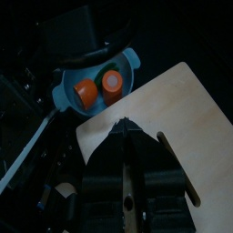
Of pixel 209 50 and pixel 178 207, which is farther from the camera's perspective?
pixel 209 50

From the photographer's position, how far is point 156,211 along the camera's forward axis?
6.8 cm

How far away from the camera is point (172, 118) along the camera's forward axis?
128 millimetres

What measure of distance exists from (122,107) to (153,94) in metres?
0.031

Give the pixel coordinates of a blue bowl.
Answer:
(82, 74)

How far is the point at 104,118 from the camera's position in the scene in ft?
0.417

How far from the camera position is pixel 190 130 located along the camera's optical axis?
0.403ft

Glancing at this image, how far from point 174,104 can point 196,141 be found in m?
0.030

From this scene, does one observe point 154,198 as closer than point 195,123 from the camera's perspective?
Yes

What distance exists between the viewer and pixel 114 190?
7.0cm

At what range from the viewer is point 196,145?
0.118 m

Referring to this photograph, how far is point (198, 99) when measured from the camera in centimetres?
13.1

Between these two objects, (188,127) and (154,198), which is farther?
(188,127)

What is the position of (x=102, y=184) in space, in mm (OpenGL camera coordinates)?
(-7, -25, -70)

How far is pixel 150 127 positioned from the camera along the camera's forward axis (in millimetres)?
124

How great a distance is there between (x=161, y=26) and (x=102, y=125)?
11.59 inches

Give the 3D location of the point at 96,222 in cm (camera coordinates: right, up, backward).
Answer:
(-1.0, -3.7, -6.5)

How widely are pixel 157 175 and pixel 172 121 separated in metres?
0.064
